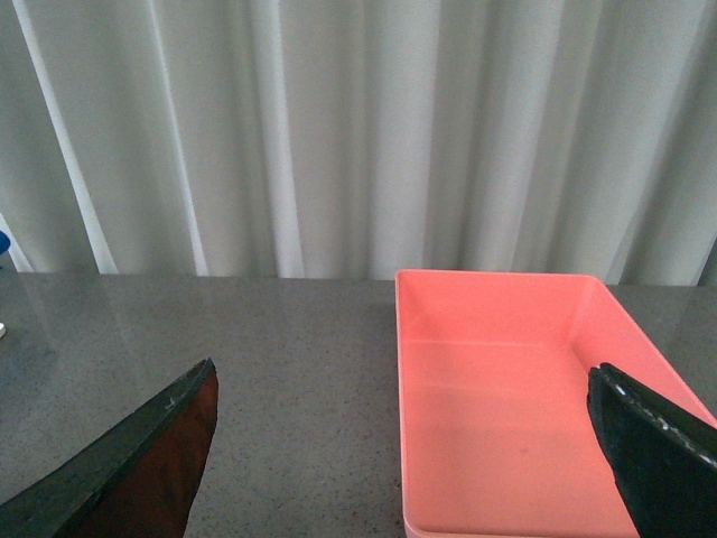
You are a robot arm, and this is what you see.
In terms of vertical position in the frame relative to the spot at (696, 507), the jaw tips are further up.
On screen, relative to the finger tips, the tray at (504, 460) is lower.
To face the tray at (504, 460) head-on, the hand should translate 13.2 cm right and 30.1 cm down.
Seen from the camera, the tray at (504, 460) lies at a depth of 42.9 cm.
